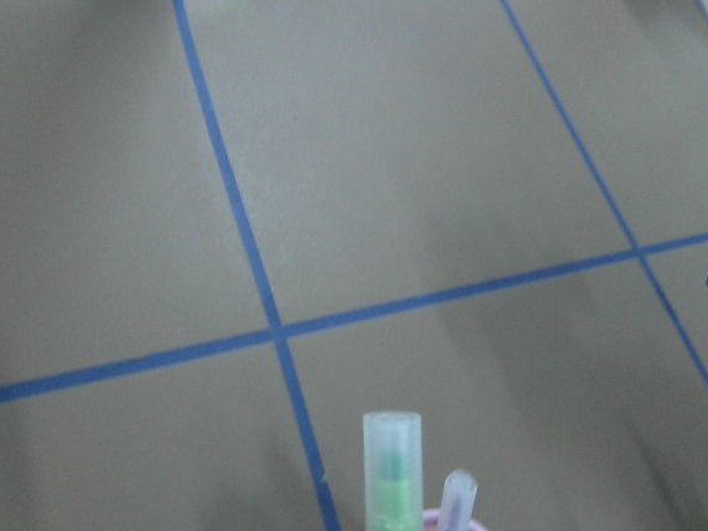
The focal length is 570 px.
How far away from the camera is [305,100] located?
1.735ft

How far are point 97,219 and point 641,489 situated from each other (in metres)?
0.47

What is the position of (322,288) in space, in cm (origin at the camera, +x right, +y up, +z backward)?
(-2.4, -1.8, -44.5)

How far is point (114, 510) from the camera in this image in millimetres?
331

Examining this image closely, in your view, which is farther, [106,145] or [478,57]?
[478,57]

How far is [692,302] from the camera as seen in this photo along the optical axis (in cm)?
58.4

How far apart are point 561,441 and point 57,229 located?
41.1 cm

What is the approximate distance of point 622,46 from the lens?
76.7cm

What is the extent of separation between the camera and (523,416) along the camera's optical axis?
454mm

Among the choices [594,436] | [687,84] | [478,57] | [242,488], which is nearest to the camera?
[242,488]

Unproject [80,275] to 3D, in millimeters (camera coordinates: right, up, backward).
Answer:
(-185, -7, -386)

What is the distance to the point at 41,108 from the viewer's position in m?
0.43

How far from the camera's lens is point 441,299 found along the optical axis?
479 mm

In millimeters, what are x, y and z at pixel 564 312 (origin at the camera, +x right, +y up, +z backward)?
(192, -43, -518)

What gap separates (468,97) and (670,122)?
0.30 meters

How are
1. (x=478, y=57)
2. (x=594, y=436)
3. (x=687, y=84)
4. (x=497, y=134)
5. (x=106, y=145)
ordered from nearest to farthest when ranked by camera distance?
(x=106, y=145)
(x=594, y=436)
(x=497, y=134)
(x=478, y=57)
(x=687, y=84)

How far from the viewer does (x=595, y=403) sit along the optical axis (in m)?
0.48

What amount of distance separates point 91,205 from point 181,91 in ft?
0.44

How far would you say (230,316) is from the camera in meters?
0.41

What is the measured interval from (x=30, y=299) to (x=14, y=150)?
118mm

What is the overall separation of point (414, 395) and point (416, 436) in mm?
266

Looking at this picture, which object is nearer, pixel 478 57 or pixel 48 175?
pixel 48 175

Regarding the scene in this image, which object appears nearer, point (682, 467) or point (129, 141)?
point (129, 141)
